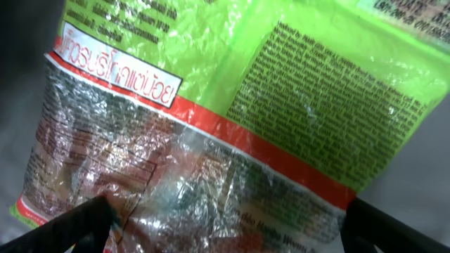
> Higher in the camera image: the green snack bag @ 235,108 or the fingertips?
The green snack bag @ 235,108 is higher in the camera image.
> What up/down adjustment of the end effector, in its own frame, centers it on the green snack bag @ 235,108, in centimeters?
You'd move 4.1 cm up.
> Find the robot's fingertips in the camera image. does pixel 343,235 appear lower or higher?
Pixel 343,235 is lower in the camera image.
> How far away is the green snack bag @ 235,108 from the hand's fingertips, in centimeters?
Looks like 4.2 cm.
